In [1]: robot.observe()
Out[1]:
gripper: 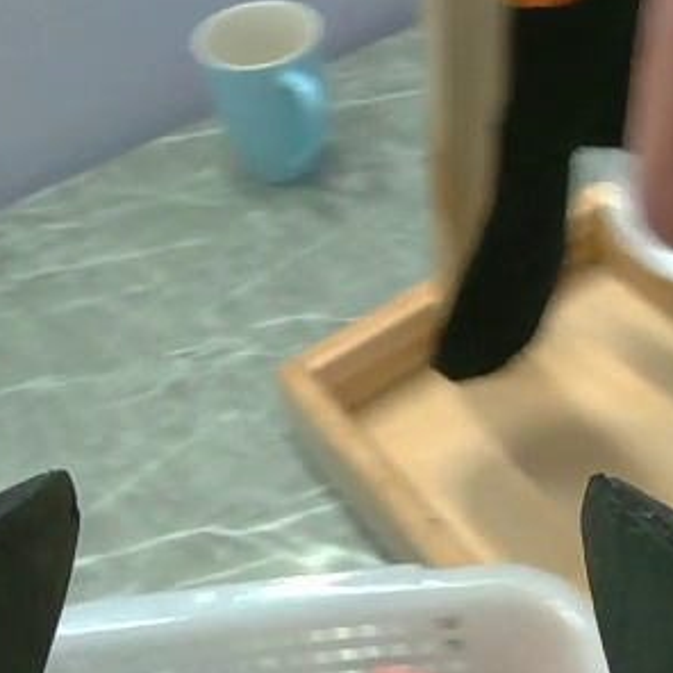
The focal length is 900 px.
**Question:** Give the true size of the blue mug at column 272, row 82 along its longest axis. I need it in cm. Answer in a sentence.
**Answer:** That's around 12 centimetres.

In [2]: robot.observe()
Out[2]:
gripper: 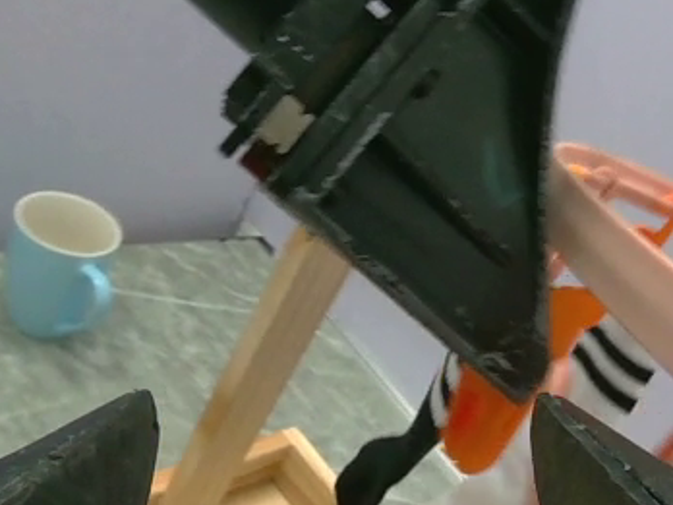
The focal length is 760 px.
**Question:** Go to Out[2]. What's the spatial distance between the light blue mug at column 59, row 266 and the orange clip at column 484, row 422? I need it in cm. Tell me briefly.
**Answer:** Best guess: 48 centimetres.

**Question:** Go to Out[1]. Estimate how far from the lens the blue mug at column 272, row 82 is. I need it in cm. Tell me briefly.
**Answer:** Depth: 57 centimetres.

